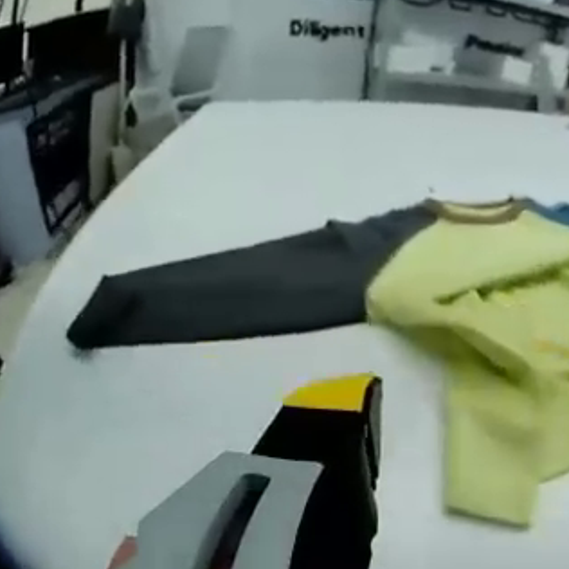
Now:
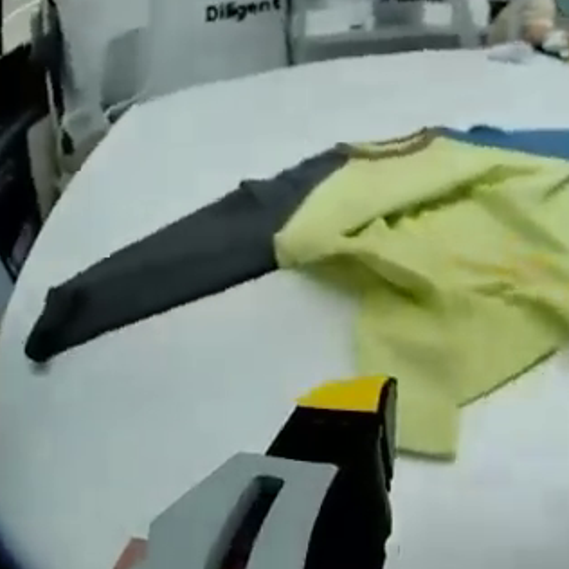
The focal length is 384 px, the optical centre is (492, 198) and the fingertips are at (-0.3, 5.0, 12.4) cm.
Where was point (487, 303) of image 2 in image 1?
out of view
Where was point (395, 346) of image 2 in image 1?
[487, 422]
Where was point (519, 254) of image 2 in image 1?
out of view
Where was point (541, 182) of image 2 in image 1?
out of view
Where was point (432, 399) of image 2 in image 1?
[515, 474]
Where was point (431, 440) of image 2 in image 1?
[509, 510]
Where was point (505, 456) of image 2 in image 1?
out of view
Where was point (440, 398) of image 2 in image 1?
[522, 474]
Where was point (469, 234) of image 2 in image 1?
[558, 319]
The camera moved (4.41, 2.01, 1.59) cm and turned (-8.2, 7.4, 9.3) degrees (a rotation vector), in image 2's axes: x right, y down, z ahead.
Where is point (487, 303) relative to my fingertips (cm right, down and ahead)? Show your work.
Same point in image 1: out of view, so can't triangulate
Depth ~ 25.0 cm
Right of the camera ~ -0.4 cm
Down from the camera ~ 7.0 cm
Offset = (right, down, depth) - fingertips = (-0.4, 7.0, 25.0) - (-0.3, 5.0, 12.4) = (-0.1, 2.0, 12.6) cm
Between the fingers? no
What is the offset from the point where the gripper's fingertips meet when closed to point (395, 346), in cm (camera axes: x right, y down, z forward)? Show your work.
Same point in image 1: (487, 422)
Lens distortion: too large to triangulate
Depth ~ 20.0 cm
Right of the camera ~ -5.5 cm
Down from the camera ~ 8.3 cm
Offset = (right, down, depth) - fingertips = (-5.5, 8.3, 20.0) - (-0.3, 5.0, 12.4) = (-5.2, 3.3, 7.6) cm
Between the fingers? no
